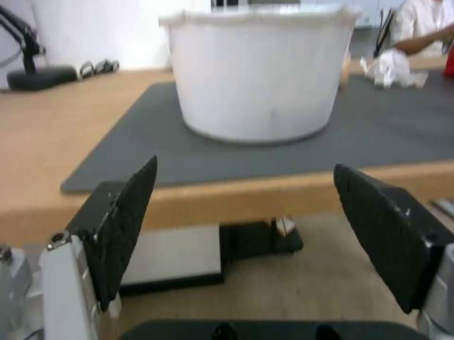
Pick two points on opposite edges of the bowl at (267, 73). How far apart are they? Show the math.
Actual span ~ 18.2 cm
Edges: (174, 75), (342, 72)
Span in pixels = sqrt((342 - 174)**2 + (75 - 72)**2) = 168 px
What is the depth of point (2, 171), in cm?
22.4
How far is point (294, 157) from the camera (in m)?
0.219
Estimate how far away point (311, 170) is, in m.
0.201
